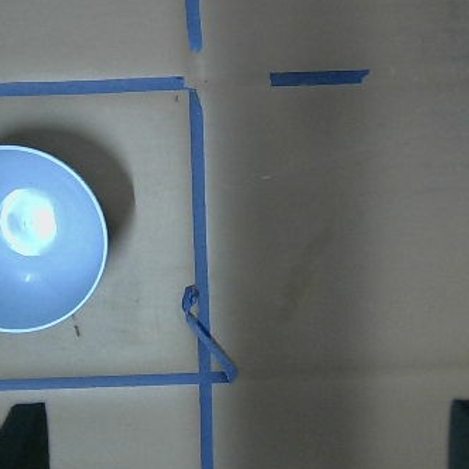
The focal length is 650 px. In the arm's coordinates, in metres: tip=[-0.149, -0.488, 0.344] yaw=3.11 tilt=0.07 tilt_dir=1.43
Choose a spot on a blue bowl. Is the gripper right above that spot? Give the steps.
Blue bowl: pixel (10, 226)
Going straight down, the gripper lands at: (221, 167)
Error right in the image ≈ -0.165 m
Error up in the image ≈ -0.046 m
Image right, in the arm's axes = (cos(yaw), sin(yaw)) = (cos(3.11), sin(3.11)) = (-1.000, 0.032)
Image up, in the arm's axes = (-sin(yaw), cos(yaw)) = (-0.032, -1.000)
Move = error right × image right + error up × image up = -0.165 × (-1.000, 0.032) + (-0.046) × (-0.032, -1.000) = (0.166, 0.041) m
Goal = tip + move = (-0.149, -0.488) + (0.166, 0.041) = (0.017, -0.447) m
Length of the move = √(0.166² + 0.041²) = 0.171 m
Lined up (within 0.02 m)? 0.171 ≥ 0.02, so no
